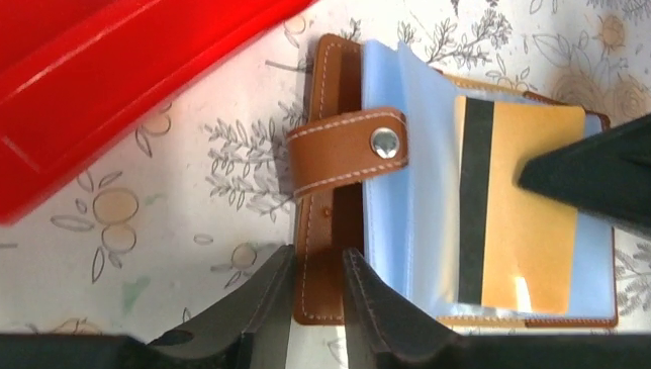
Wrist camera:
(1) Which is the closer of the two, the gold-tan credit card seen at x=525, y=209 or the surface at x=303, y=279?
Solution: The surface at x=303, y=279
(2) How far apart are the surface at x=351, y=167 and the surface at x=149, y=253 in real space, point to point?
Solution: Roughly 2.7 inches
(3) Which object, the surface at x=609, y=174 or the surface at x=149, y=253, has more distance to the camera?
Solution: The surface at x=609, y=174
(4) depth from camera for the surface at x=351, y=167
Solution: Roughly 5.6 inches
